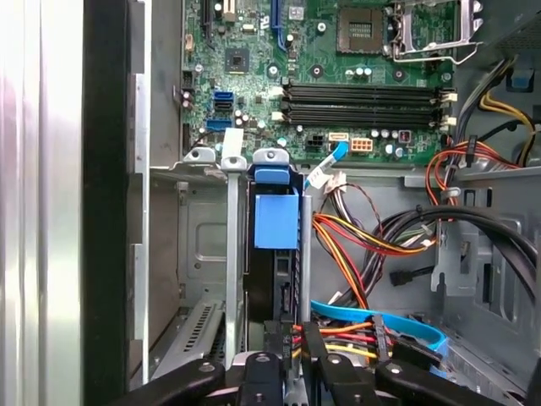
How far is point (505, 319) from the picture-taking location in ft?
0.766

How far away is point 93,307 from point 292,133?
0.700 feet

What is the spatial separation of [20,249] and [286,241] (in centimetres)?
29.1

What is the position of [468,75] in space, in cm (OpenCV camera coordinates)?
(18.7, -12.4, 31.2)

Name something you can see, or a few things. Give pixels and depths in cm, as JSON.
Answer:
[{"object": "disk", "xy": [276, 255], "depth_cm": 16.7}]

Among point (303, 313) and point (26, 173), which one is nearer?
point (303, 313)

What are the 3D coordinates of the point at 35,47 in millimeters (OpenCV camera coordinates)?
(-219, -149, 309)

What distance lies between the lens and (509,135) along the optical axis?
315 millimetres

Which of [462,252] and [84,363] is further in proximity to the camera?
[462,252]

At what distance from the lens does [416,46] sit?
0.299 meters

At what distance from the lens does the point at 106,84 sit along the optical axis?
0.142m

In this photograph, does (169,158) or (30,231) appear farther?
(30,231)

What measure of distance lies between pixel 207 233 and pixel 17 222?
0.596ft

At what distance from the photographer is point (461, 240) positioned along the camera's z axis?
265mm

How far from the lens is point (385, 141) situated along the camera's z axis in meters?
0.301

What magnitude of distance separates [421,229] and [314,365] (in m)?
0.221

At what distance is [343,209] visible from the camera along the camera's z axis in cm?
28.8

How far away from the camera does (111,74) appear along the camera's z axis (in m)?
0.142
